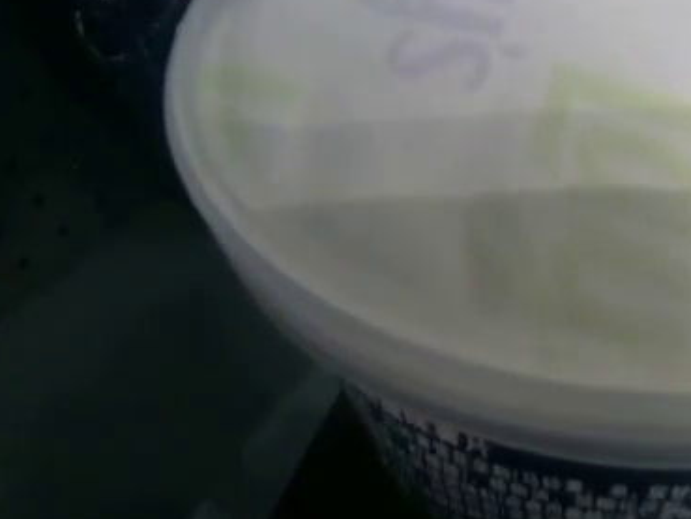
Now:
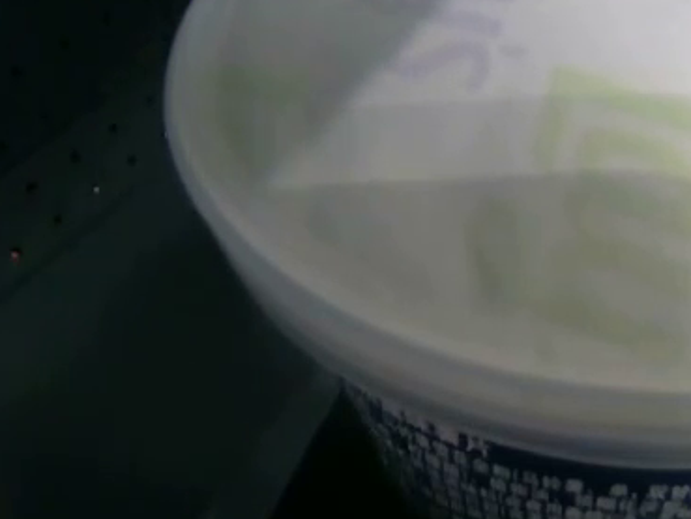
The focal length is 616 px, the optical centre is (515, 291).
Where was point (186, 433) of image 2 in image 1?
[185, 431]
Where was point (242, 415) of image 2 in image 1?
[238, 412]
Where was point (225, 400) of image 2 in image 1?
[222, 398]
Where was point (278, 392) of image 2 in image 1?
[272, 390]
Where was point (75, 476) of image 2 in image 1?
[80, 473]
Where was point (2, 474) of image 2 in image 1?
[11, 472]
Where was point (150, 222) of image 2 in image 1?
[152, 232]
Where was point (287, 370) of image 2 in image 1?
[281, 369]
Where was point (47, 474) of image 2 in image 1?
[53, 471]
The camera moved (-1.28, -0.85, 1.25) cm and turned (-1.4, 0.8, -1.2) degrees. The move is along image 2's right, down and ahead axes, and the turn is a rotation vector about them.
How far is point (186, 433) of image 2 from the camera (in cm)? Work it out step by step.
Match in image 1: (185, 431)
Lens distortion: small
Corrected for the turn = (185, 431) rotated by (1.4, -0.8, 1.2) degrees = (173, 409)
Parallax in y = 409 - 433 = -24 px
Pixels from centre = 409 - 291 = 118 px
Depth = (focal length × move down - pixels from centre × move ahead) / parallax = (616 × (-0.85) - 118 × 1.25) / (-24) = (-523.6 - 147.5) / (-24) = -671.1 / (-24) = 28.0 cm
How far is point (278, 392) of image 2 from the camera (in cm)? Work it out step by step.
Match in image 1: (272, 390)
Lens distortion: small
Corrected for the turn = (272, 390) rotated by (1.4, -0.8, 1.2) degrees = (261, 370)
Parallax in y = 370 - 392 = -22 px
Pixels from centre = 370 - 291 = 79 px
Depth = (focal length × move down - pixels from centre × move ahead) / parallax = (616 × (-0.85) - 79 × 1.25) / (-22) = (-523.6 - 98.75) / (-22) = -622.35 / (-22) = 28.3 cm
